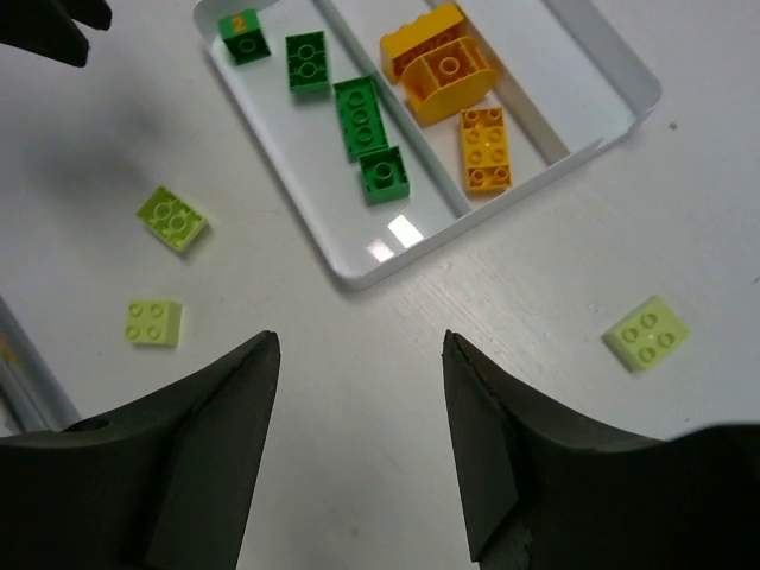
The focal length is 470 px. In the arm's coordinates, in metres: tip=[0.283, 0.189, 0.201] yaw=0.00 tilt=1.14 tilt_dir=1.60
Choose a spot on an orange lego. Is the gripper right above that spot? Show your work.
Orange lego: at (483, 130)
Where the gripper would land: (388, 381)
Gap right in the picture ≈ 0.071 m
Gap up in the picture ≈ 0.179 m
Picture right, in the arm's axes = (cos(yaw), sin(yaw)) = (cos(0.00), sin(0.00)) = (1.000, 0.000)
Picture up, in the arm's axes = (-sin(yaw), cos(yaw)) = (0.000, 1.000)
Move = gap right × picture right + gap up × picture up = 0.071 × (1.000, 0.000) + 0.179 × (0.000, 1.000) = (0.071, 0.179) m
Goal = tip + move = (0.283, 0.189) + (0.071, 0.179) = (0.354, 0.368) m
Length of the move = √(0.071² + 0.179²) = 0.193 m
Lined up (within 0.02 m)? 0.193 ≥ 0.02, so no
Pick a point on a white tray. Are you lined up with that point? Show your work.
White tray: at (576, 92)
Where the gripper would land: (388, 381)
Gap right in the picture ≈ 0.147 m
Gap up in the picture ≈ 0.222 m
Picture right, in the arm's axes = (cos(yaw), sin(yaw)) = (cos(0.00), sin(0.00)) = (1.000, 0.000)
Picture up, in the arm's axes = (-sin(yaw), cos(yaw)) = (0.000, 1.000)
Move = gap right × picture right + gap up × picture up = 0.147 × (1.000, 0.000) + 0.222 × (0.000, 1.000) = (0.147, 0.222) m
Goal = tip + move = (0.283, 0.189) + (0.147, 0.222) = (0.430, 0.411) m
Length of the move = √(0.147² + 0.222²) = 0.266 m
Lined up (within 0.02 m)? 0.266 ≥ 0.02, so no
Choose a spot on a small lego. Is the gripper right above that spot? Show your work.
Small lego: at (650, 333)
Where the gripper would land: (388, 381)
Gap right in the picture ≈ 0.173 m
Gap up in the picture ≈ 0.030 m
Picture right, in the arm's axes = (cos(yaw), sin(yaw)) = (cos(0.00), sin(0.00)) = (1.000, 0.000)
Picture up, in the arm's axes = (-sin(yaw), cos(yaw)) = (0.000, 1.000)
Move = gap right × picture right + gap up × picture up = 0.173 × (1.000, 0.000) + 0.030 × (0.000, 1.000) = (0.173, 0.030) m
Goal = tip + move = (0.283, 0.189) + (0.173, 0.030) = (0.456, 0.219) m
Length of the move = √(0.173² + 0.030²) = 0.176 m
Lined up (within 0.02 m)? 0.176 ≥ 0.02, so no
